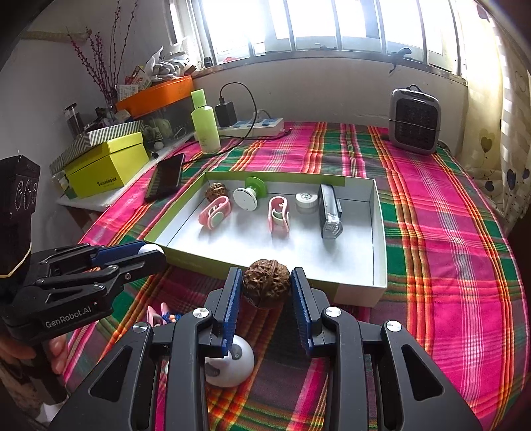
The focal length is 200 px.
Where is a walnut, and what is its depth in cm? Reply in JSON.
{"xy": [266, 280], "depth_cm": 11.0}
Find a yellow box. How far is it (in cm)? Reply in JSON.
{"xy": [111, 163], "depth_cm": 38.7}
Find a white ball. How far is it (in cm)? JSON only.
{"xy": [148, 247], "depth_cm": 15.1}
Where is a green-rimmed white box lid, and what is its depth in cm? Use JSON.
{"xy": [347, 267], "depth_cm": 18.0}
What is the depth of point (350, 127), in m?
0.46
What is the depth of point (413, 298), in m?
0.14
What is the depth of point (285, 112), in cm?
59.0
